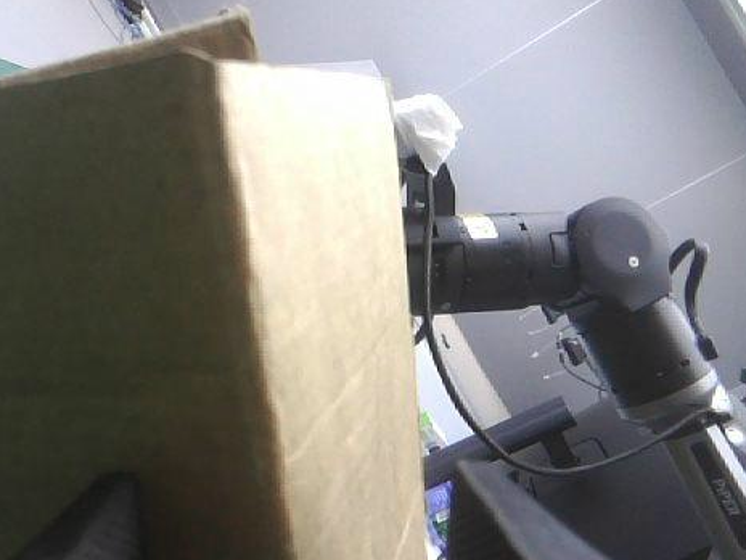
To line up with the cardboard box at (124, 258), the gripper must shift left.
